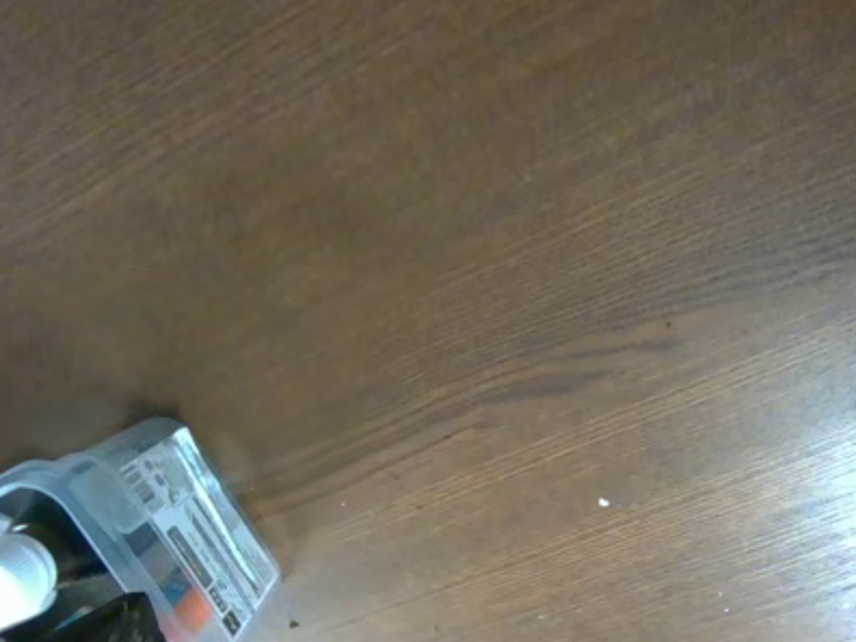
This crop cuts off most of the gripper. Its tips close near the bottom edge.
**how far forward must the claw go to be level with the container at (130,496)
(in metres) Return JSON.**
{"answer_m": 0.170}

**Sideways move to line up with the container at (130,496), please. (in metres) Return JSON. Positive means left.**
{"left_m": 0.153}

